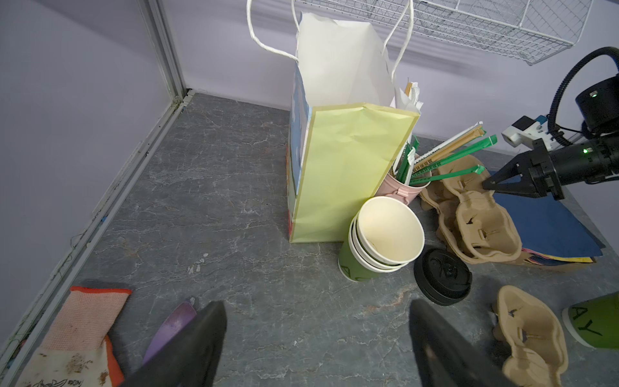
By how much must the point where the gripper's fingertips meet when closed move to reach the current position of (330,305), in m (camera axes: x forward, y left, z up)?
(0.258, -0.028, -0.123)

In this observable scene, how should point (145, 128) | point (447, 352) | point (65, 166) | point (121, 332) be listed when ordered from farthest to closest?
point (145, 128)
point (65, 166)
point (121, 332)
point (447, 352)

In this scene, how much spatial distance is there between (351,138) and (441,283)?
0.989 ft

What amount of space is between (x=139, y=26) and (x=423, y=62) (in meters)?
0.647

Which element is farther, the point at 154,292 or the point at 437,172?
the point at 437,172

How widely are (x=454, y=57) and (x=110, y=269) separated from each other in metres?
0.799

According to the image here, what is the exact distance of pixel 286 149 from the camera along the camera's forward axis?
0.528 meters

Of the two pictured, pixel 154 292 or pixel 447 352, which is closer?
pixel 447 352

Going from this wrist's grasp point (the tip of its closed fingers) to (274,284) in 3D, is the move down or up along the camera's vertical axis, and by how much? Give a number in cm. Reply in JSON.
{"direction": "down", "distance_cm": 9.1}

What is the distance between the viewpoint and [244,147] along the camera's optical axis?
507 millimetres

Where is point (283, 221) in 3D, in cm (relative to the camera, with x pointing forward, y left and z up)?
(42.1, 5.7, -5.4)

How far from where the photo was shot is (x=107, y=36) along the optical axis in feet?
1.290

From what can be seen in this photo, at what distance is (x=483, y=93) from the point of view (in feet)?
1.956

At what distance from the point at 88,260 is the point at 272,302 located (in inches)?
11.17

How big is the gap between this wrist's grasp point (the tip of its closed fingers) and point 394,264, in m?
0.207

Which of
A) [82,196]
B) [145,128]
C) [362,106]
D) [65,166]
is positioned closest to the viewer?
[362,106]

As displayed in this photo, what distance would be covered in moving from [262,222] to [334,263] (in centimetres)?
15.1

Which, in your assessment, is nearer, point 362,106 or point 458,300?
point 362,106

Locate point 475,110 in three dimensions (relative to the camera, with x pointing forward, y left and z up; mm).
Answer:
(633, -469, 219)

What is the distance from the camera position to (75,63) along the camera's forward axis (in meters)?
0.347

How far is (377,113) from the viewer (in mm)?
205

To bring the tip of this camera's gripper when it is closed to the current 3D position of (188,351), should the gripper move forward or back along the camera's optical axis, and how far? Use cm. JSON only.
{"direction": "back", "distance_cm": 2.6}

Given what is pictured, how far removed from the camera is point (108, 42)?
1.296 ft

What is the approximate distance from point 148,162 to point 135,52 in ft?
0.728

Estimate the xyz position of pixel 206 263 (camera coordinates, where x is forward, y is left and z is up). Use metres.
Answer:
(0.354, 0.174, -0.111)

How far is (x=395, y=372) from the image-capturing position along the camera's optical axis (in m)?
0.318

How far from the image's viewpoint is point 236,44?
0.527m
